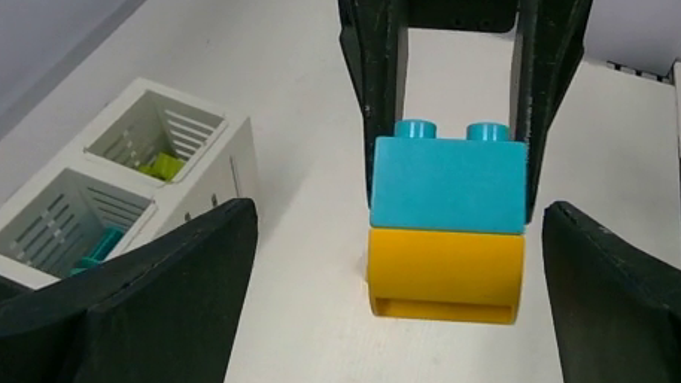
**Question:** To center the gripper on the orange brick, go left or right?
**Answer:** right

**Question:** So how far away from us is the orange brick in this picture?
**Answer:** 116 mm

